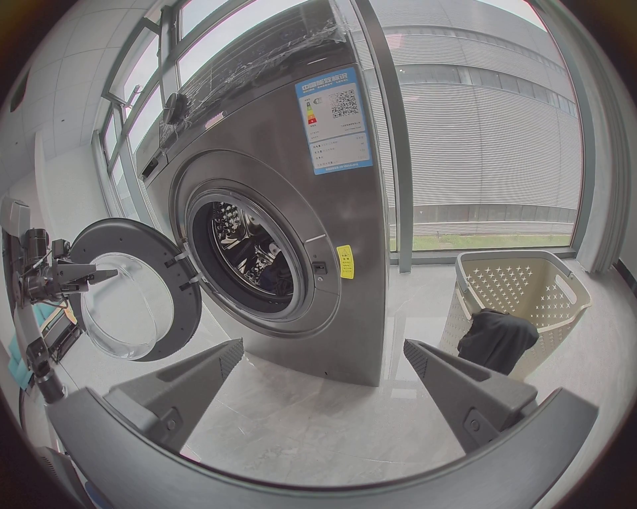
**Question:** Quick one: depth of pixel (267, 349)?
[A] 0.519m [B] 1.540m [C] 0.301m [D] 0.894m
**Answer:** A

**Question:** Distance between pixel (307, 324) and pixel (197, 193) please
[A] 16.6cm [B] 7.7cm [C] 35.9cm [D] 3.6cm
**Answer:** C

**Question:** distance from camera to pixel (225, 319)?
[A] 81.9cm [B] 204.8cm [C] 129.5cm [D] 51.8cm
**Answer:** D

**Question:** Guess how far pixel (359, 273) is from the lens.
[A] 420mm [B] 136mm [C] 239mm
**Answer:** C

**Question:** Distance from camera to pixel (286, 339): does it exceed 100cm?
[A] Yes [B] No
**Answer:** B

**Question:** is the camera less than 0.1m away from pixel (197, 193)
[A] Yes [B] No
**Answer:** B

